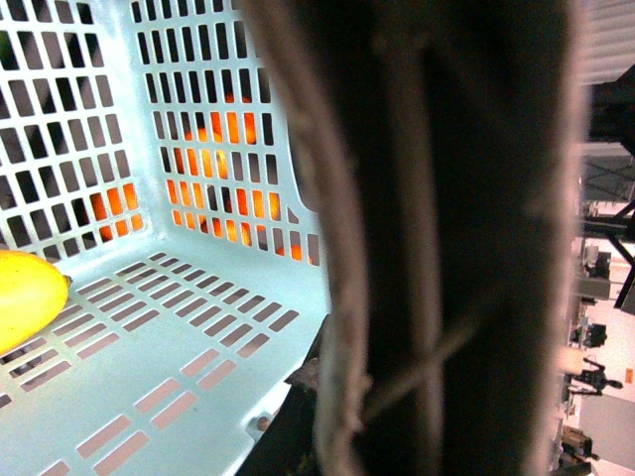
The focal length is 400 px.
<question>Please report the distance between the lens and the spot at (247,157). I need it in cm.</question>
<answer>Approx. 28.1 centimetres</answer>
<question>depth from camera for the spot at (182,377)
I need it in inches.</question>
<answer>Approx. 8.6 inches</answer>
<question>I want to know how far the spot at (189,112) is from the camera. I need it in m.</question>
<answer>Approx. 0.288 metres</answer>
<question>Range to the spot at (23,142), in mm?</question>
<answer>Approx. 254 millimetres</answer>
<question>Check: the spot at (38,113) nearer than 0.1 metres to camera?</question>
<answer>No</answer>
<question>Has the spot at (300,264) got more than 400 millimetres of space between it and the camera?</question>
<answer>No</answer>
